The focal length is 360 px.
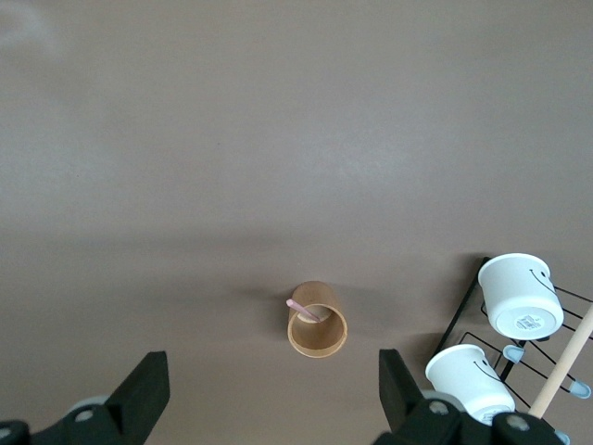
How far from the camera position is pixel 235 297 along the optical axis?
2.039 ft

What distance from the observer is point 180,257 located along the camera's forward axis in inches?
24.20

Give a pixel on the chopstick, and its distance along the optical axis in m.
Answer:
[304,311], 0.478 m

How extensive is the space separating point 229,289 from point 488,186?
47.4 centimetres

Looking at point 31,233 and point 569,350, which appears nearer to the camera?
point 569,350

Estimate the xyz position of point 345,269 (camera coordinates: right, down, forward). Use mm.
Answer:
(80, 78, 615)

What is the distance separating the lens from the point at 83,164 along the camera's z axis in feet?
1.962

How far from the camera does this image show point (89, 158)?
0.597 metres

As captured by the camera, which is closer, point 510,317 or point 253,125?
point 510,317

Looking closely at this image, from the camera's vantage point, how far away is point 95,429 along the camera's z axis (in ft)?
0.316

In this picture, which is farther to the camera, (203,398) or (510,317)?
(203,398)

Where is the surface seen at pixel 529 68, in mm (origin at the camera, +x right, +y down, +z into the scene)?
(375, -253, 577)

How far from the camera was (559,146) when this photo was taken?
590mm

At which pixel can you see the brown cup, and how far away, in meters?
(317, 326), 0.590 meters

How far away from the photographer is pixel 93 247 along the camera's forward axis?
613 millimetres

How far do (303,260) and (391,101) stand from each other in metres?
0.300

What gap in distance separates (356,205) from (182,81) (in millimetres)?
351

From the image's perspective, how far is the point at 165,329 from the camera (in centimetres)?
62.8

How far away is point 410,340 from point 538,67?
0.501m
